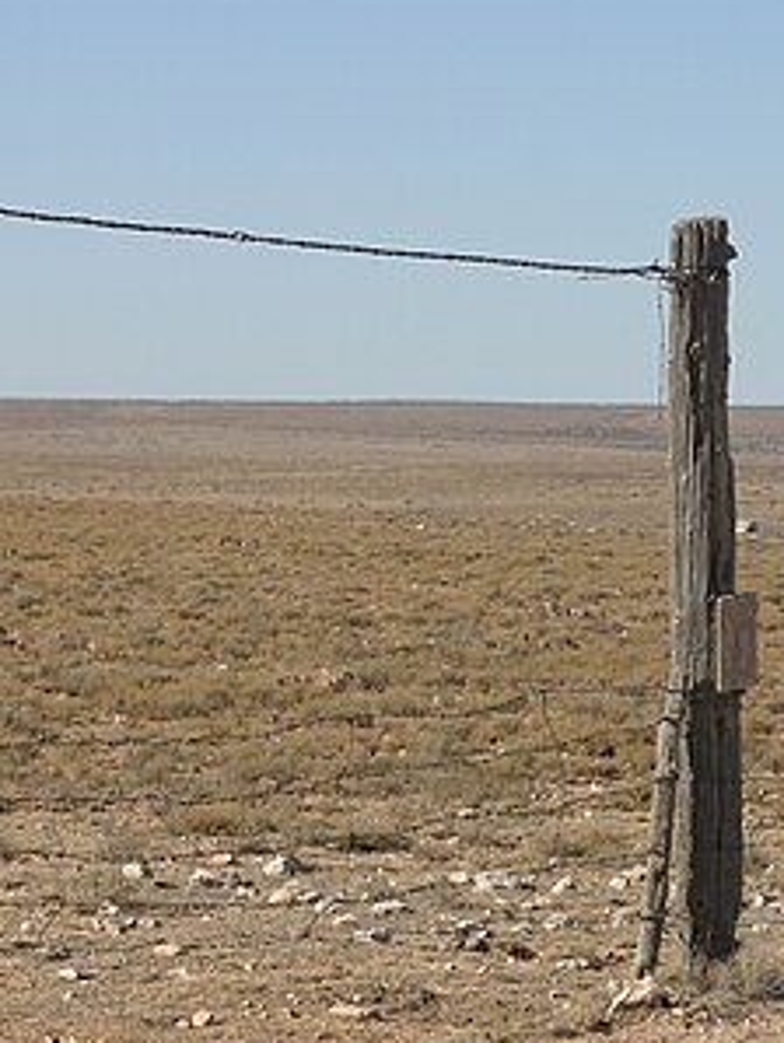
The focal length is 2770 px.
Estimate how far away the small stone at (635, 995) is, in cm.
1149.2
